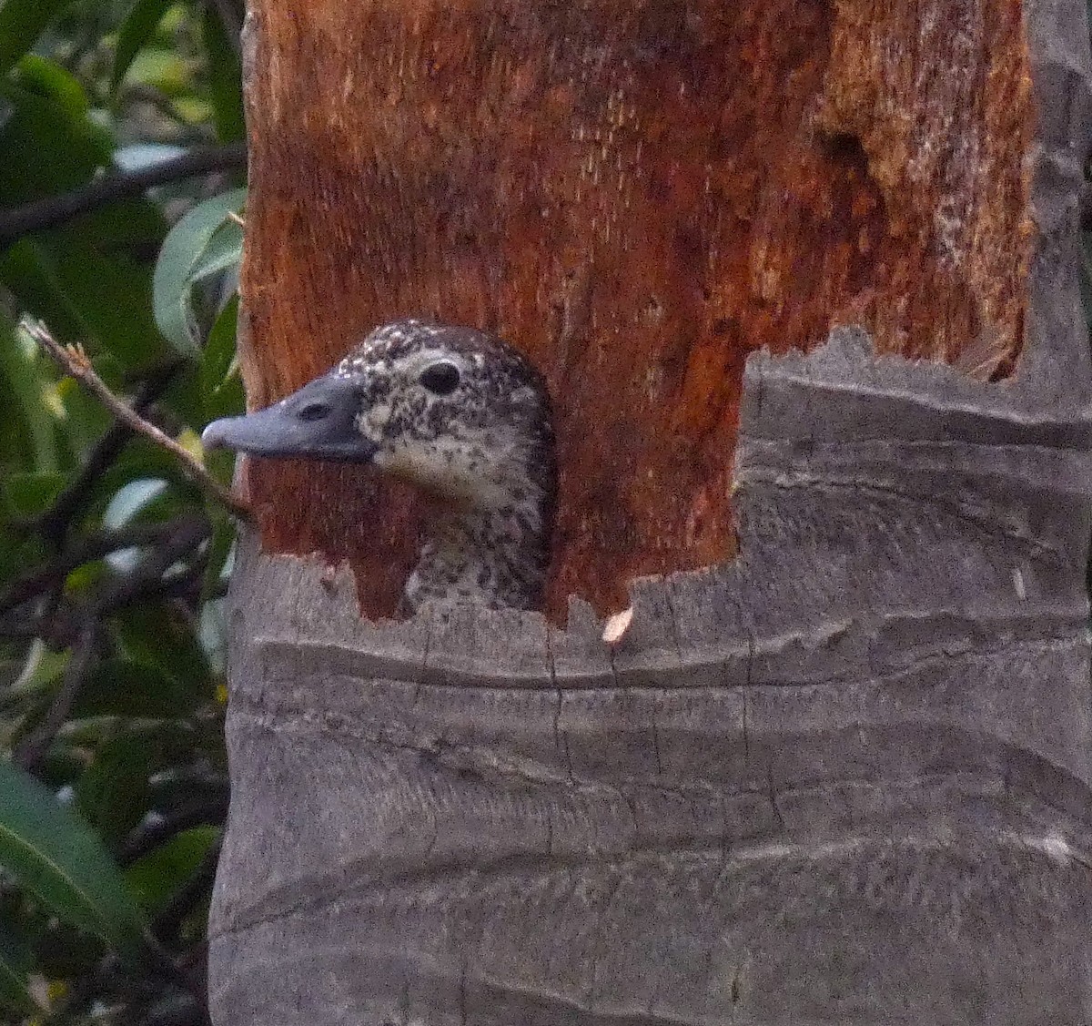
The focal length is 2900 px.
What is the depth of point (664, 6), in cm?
85.3
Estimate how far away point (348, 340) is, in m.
0.88
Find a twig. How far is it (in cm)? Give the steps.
Position in the image: (130, 416)
Edges: (23, 320), (250, 517)
Size in pixels = sqrt((250 - 23)^2 + (517 - 320)^2) = 301 px
Actual size ≈ 7.9 cm
Depth = focal length * actual size / size in pixels = 2900 * 7.9 / 301 = 76.1 cm
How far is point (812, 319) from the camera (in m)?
0.81
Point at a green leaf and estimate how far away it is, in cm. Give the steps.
Position in the image: (185, 266)
Edges: (167, 340), (215, 196)
Size in pixels = sqrt((215 - 167)^2 + (340 - 196)^2) = 152 px
Actual size ≈ 5.1 cm
Depth = focal length * actual size / size in pixels = 2900 * 5.1 / 152 = 97.3 cm
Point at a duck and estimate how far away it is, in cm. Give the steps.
Position in the image: (435, 449)
Edges: (329, 370), (550, 544)
Size in pixels = sqrt((550 - 329)^2 + (544 - 370)^2) = 281 px
Actual size ≈ 8.5 cm
Depth = focal length * actual size / size in pixels = 2900 * 8.5 / 281 = 87.7 cm
